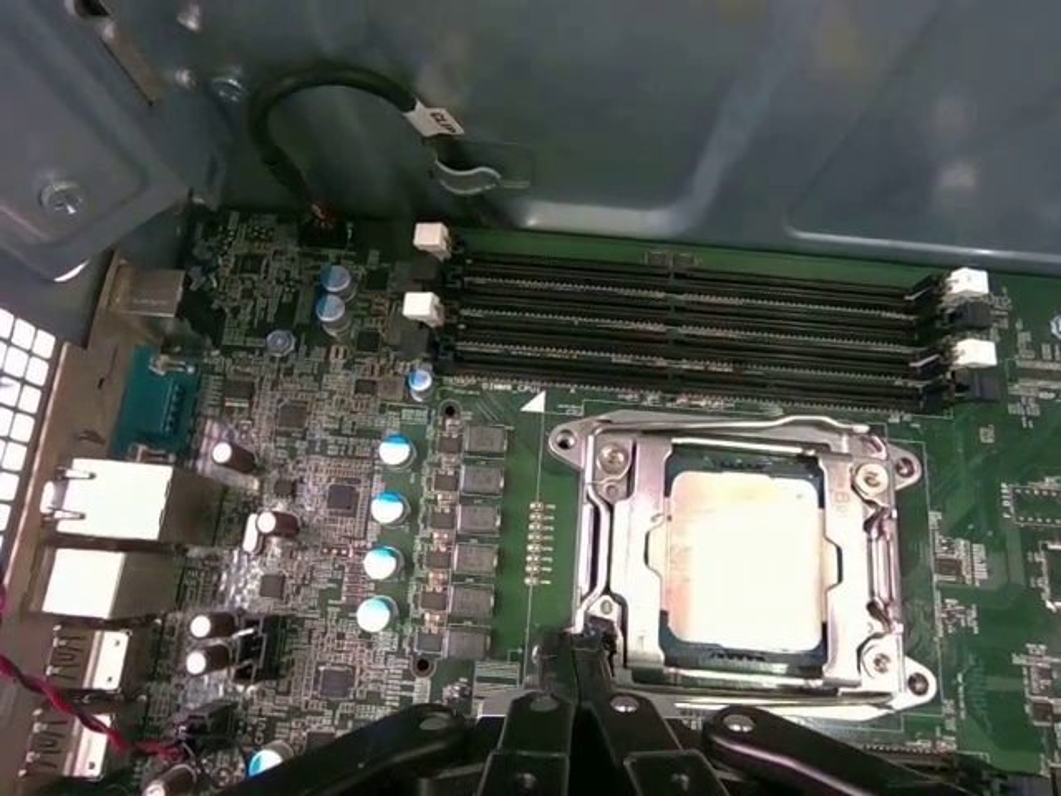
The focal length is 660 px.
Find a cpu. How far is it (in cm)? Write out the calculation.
Position in the image: (741, 556)
Edge pixels: (732, 649), (738, 473)
Apparent span = sqrt((738 - 732)^2 + (649 - 473)^2) = 176 px
Real span ≈ 4.4 cm
Distance from the camera = focal length * real span / apparent span = 660 * 4.4 / 176 = 16.5 cm
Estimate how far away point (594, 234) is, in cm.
20.0
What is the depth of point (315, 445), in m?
0.18
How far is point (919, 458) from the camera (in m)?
0.18
